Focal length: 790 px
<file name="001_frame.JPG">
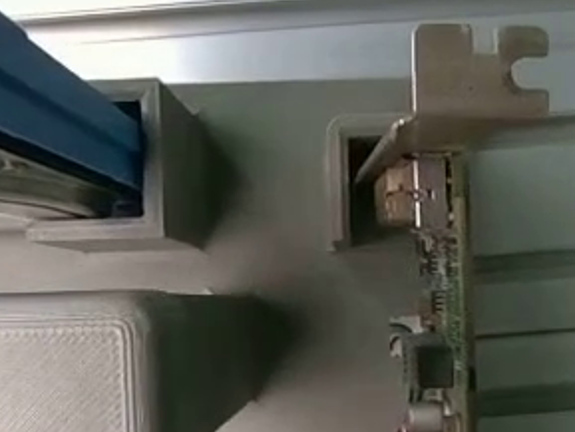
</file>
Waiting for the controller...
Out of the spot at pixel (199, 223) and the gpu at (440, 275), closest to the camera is the gpu at (440, 275).
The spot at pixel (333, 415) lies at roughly twenty-two centimetres from the camera.
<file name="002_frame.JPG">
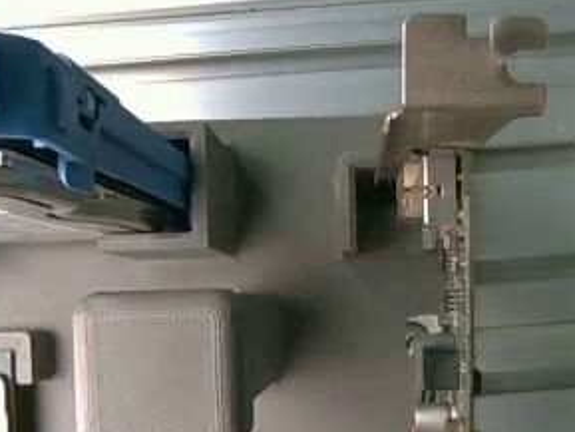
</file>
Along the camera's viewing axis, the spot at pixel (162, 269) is twenty-eight centimetres out.
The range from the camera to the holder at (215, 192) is twenty-five centimetres.
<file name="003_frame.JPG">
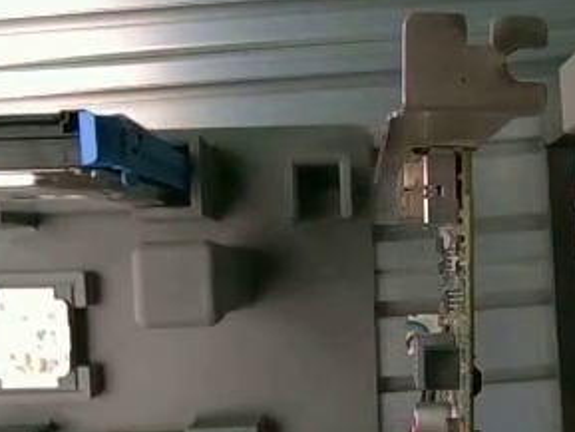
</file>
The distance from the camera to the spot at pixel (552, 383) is thirty-nine centimetres.
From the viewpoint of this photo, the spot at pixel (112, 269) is forty-two centimetres away.
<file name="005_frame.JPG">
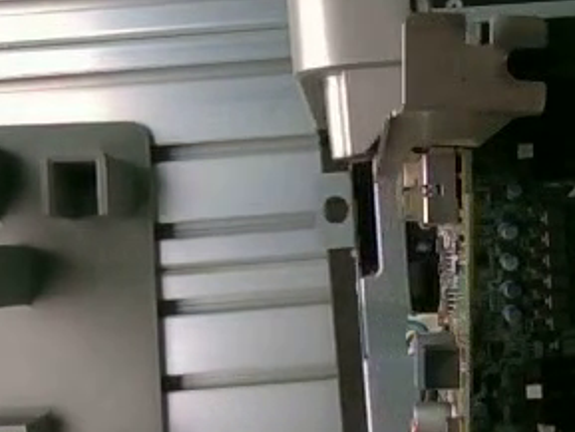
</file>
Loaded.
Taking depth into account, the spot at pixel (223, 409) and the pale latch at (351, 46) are twenty-three centimetres apart.
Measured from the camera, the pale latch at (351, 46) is twenty-four centimetres away.
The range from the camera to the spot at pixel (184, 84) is forty-two centimetres.
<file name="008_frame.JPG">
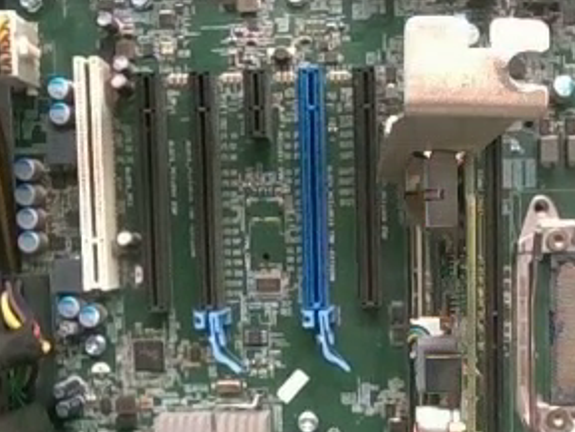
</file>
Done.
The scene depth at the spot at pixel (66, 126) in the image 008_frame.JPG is thirty-one centimetres.
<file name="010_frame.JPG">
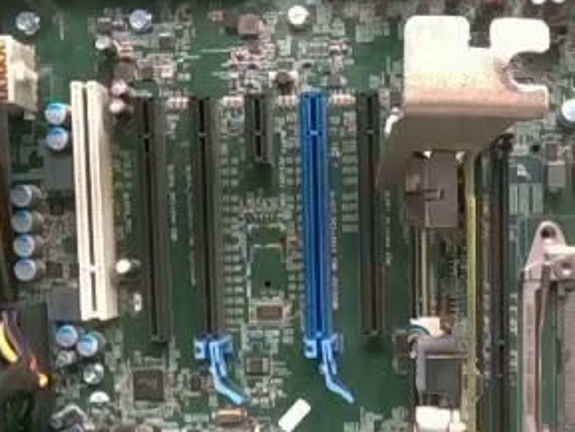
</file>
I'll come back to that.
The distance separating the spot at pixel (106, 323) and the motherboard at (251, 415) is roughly seven centimetres.
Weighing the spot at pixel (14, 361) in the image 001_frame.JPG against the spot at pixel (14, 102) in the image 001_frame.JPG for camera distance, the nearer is the spot at pixel (14, 361) in the image 001_frame.JPG.
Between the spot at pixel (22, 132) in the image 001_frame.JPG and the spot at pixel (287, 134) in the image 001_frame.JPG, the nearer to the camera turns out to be the spot at pixel (22, 132) in the image 001_frame.JPG.
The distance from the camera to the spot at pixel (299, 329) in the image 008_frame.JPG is thirty-one centimetres.
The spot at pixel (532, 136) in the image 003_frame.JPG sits forty centimetres from the camera.
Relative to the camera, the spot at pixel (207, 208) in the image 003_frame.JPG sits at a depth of thirty-eight centimetres.
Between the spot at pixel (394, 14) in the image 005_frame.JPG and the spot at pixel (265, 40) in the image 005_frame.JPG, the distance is eighteen centimetres.
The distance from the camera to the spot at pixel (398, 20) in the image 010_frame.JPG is thirty centimetres.
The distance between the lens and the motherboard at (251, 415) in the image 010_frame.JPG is thirty centimetres.
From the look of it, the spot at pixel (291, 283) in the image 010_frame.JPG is thirty centimetres from the camera.
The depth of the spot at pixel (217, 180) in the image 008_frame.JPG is thirty-one centimetres.
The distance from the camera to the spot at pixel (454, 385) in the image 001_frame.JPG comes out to fifteen centimetres.
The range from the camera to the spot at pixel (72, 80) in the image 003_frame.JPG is forty-three centimetres.
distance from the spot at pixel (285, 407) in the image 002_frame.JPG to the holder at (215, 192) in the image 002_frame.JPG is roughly eight centimetres
